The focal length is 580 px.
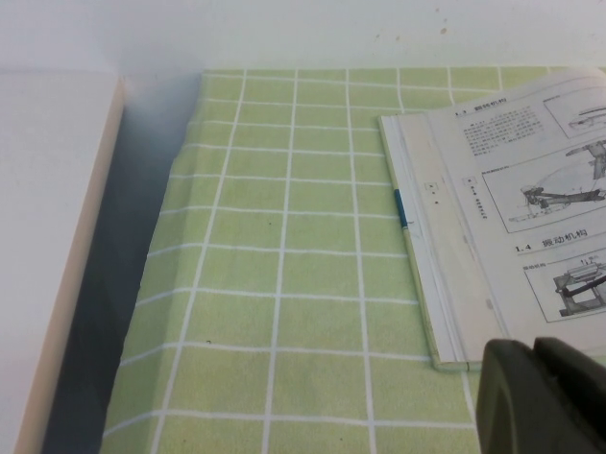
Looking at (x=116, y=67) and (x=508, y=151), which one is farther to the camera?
(x=116, y=67)

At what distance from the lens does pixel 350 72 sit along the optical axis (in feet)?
1.905

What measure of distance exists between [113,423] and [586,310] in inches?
10.18

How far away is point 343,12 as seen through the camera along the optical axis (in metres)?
0.546

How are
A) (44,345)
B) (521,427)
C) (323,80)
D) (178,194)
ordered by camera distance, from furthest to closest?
(323,80), (178,194), (44,345), (521,427)

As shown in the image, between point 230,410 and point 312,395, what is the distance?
0.042 metres

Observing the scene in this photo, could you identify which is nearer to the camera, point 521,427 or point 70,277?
point 521,427

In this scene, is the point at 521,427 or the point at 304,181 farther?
the point at 304,181

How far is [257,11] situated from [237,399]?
0.382m

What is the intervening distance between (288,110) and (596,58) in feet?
1.010

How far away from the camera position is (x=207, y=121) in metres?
0.518

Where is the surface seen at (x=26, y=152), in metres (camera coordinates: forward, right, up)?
(0.484, -0.229, 0.062)

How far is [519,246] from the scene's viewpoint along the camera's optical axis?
0.369m

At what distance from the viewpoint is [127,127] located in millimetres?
632

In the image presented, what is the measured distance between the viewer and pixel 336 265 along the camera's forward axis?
14.87 inches

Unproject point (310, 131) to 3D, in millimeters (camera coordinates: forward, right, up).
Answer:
(508, 7, 84)

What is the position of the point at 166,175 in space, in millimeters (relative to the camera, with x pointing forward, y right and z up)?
(677, -159, 60)

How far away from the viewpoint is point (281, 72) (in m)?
0.582

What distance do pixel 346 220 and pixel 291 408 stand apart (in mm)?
159

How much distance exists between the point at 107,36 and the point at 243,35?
130 millimetres

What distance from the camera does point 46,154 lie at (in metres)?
0.482

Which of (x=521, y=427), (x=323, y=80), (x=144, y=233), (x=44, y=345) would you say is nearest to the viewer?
(x=521, y=427)

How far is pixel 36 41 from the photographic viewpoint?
0.562m
